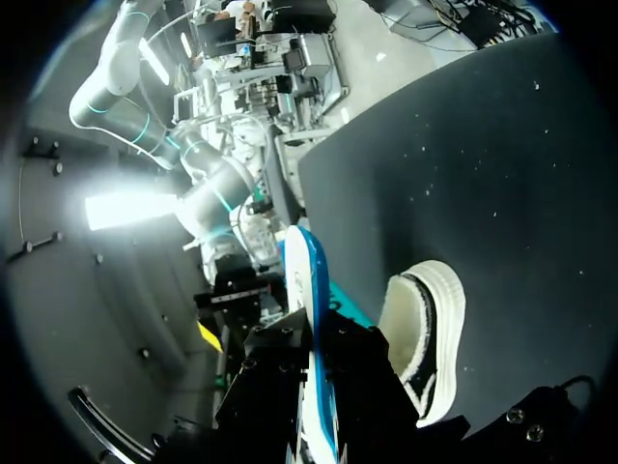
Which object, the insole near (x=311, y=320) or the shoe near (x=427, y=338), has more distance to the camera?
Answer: shoe
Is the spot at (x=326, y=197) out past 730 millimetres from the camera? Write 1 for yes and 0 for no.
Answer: 0
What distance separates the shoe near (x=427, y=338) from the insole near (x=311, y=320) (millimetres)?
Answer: 117
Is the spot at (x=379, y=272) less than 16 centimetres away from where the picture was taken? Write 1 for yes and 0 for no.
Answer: 0
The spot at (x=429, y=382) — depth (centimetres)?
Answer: 15.2
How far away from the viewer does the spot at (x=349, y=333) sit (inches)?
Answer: 3.3
